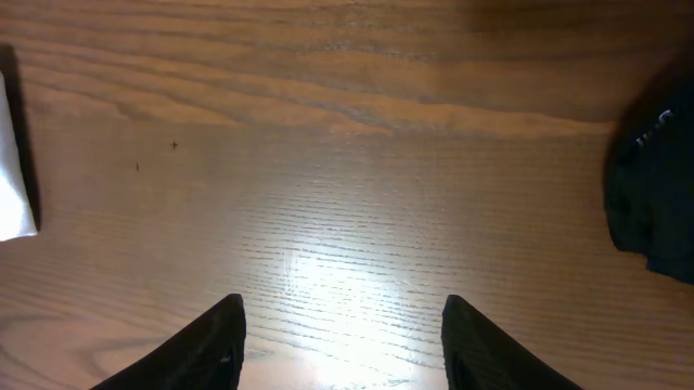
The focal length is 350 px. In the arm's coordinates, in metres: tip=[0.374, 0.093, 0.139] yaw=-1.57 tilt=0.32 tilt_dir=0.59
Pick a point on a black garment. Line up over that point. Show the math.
Black garment: at (648, 173)
Where the gripper would land: (384, 210)
Gap right in the picture ≈ 0.133 m
Gap up in the picture ≈ 0.033 m
Picture right, in the arm's axes = (cos(yaw), sin(yaw)) = (cos(-1.57), sin(-1.57)) = (0.001, -1.000)
Picture up, in the arm's axes = (-sin(yaw), cos(yaw)) = (1.000, 0.001)
Move = gap right · picture right + gap up · picture up = 0.133 · (0.001, -1.000) + 0.033 · (1.000, 0.001) = (0.033, -0.133) m
Target = tip + move = (0.374, 0.093) + (0.033, -0.133) = (0.407, -0.040) m
Distance to move = √(0.033² + (-0.133)²) = 0.137 m
Lined up to begin with (within 0.02 m)? 0.137 ≥ 0.02, so no
